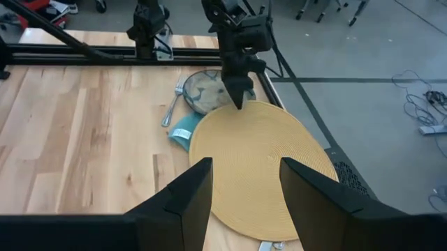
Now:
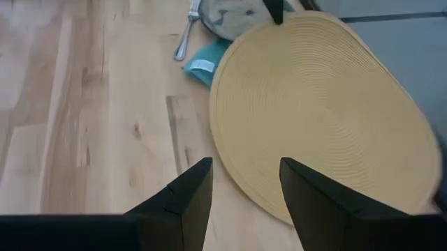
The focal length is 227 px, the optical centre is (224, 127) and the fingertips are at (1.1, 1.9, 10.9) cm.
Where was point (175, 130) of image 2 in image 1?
[158, 180]
